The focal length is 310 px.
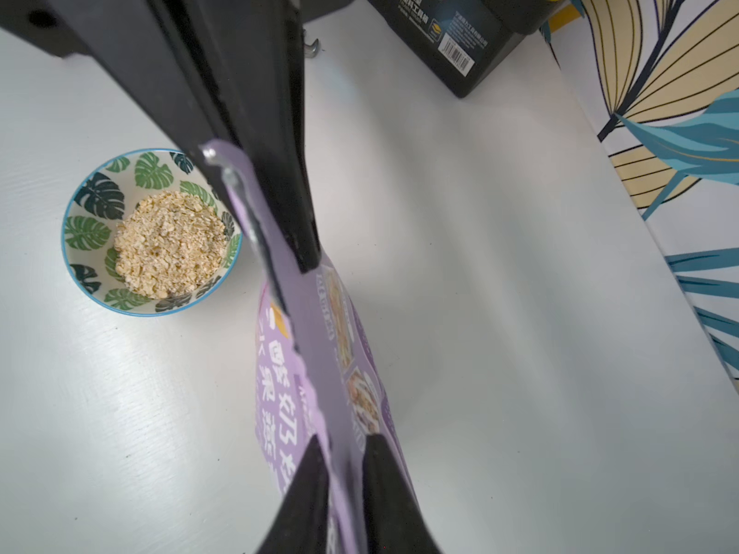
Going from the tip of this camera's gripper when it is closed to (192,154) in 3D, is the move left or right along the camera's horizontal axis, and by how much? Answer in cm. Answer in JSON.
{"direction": "left", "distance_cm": 3.2}

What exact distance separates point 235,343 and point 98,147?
0.21 m

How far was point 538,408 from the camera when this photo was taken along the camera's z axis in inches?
13.09

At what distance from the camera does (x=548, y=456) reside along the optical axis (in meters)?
0.33

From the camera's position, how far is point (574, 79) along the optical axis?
431 mm

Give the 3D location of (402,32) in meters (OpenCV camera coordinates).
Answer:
(0.037, -0.262, 0.355)

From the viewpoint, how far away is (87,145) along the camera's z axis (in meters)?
0.26

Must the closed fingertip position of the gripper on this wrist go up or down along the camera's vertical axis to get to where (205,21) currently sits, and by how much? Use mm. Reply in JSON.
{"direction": "up", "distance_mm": 95}

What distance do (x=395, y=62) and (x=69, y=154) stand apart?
1.124ft

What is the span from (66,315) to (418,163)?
355 millimetres

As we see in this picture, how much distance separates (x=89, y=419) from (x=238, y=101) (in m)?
0.29

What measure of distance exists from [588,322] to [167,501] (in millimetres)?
439

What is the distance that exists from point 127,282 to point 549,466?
41.5cm

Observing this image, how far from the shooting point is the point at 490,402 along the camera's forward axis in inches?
12.63

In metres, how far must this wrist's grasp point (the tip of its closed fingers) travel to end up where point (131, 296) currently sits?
0.22

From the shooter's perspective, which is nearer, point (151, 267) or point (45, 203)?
point (151, 267)

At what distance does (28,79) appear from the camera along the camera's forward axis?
261 millimetres

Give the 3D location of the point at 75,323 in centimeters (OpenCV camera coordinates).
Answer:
(-24.4, 3.6, 24.1)

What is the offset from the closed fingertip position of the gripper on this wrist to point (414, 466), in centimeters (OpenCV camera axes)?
(4.7, 11.3, 19.6)

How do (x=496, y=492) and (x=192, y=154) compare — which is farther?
(x=496, y=492)

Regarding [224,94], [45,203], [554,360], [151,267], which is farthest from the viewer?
[554,360]

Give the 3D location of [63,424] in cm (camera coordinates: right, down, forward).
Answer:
(-24.0, 10.8, 22.8)

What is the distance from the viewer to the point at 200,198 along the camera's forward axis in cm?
25.9

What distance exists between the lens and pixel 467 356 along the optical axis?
323mm

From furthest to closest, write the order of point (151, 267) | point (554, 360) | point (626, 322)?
point (626, 322) → point (554, 360) → point (151, 267)

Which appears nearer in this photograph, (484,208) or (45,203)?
(45,203)

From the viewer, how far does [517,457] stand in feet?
1.04
